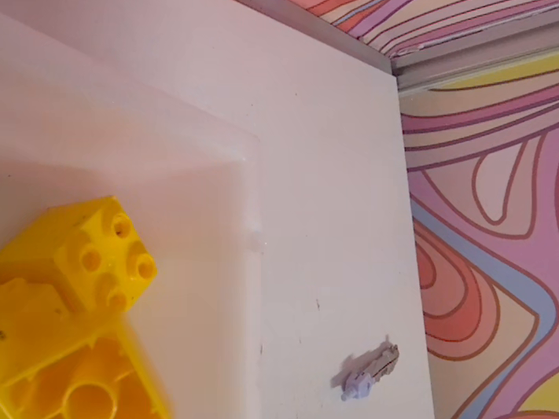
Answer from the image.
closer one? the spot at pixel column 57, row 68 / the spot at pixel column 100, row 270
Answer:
The spot at pixel column 57, row 68.
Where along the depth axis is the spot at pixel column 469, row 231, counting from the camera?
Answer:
57.3 cm.
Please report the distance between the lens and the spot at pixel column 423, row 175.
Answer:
60.1 cm.
